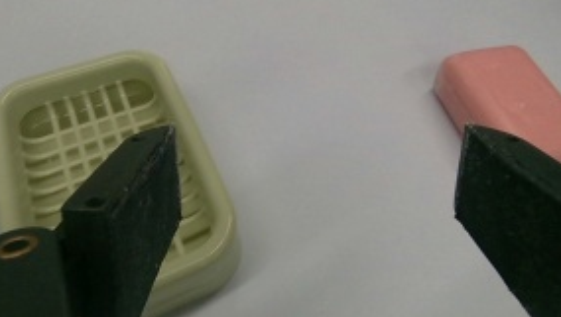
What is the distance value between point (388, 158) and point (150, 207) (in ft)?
0.555

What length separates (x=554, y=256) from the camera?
0.238ft

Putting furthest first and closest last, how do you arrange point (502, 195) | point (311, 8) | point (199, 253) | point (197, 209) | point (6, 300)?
point (311, 8) > point (197, 209) > point (199, 253) > point (502, 195) > point (6, 300)

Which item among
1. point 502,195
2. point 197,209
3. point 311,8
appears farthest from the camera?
point 311,8

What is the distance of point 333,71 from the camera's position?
0.853ft

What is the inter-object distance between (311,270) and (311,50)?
0.462 ft

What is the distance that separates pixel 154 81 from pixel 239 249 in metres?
0.093

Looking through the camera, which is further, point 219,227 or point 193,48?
point 193,48

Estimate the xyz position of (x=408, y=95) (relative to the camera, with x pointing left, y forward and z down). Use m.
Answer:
(-0.076, 0.254, -0.038)

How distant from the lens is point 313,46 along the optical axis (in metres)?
0.271

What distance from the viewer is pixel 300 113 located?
24.2cm

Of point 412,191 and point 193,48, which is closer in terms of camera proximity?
point 412,191

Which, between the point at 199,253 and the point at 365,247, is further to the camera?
the point at 365,247

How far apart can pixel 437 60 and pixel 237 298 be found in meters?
0.192

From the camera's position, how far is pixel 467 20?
29.5 centimetres

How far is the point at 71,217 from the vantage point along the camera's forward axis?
0.066m

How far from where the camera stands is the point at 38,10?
10.71 inches

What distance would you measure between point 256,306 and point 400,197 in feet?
0.289

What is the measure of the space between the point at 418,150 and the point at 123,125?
0.155 meters

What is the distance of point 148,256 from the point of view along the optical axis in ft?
0.266

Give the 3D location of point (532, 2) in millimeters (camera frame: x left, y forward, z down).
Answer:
(-188, 311, -116)

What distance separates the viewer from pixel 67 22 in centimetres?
26.7

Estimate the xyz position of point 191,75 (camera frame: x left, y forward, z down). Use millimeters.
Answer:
(53, 251, -49)
